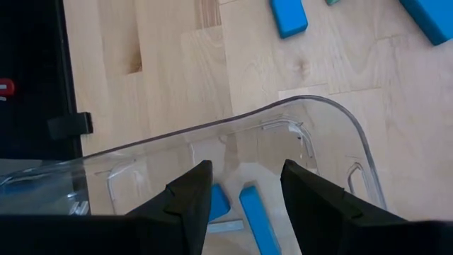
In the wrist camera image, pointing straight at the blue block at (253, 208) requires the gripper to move down.
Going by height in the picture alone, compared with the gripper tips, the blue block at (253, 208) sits lower.
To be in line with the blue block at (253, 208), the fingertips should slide 1.2 centimeters to the right.
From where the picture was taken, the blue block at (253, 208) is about 21.2 centimeters away.
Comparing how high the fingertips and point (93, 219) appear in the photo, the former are higher.
